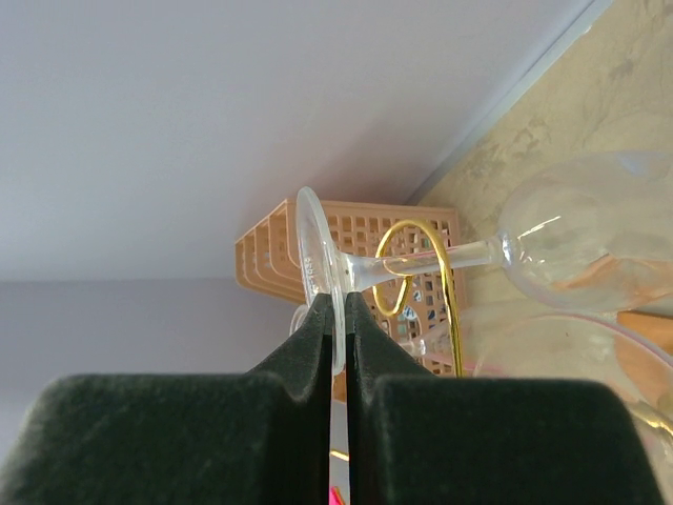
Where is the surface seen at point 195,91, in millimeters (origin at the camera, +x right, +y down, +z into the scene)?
(-169, -190, 466)

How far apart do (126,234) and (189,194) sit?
0.15 meters

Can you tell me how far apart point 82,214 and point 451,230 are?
1.837 feet

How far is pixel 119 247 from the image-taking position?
729 millimetres

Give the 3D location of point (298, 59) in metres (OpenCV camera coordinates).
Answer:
(-0.051, -0.221, 0.457)

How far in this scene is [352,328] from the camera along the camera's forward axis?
107 millimetres

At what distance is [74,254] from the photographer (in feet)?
2.34

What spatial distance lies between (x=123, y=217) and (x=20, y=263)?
23.0 centimetres

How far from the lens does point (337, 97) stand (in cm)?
51.8

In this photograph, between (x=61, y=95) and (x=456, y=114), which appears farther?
(x=456, y=114)

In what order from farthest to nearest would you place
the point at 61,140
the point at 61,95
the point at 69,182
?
the point at 69,182 → the point at 61,140 → the point at 61,95

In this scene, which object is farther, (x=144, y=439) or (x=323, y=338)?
(x=323, y=338)

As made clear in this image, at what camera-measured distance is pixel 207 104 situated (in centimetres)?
48.7

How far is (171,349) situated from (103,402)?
2.871 feet

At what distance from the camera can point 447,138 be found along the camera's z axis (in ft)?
2.08

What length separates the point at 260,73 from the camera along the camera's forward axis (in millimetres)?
463

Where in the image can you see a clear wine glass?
(589, 247)

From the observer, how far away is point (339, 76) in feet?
1.60
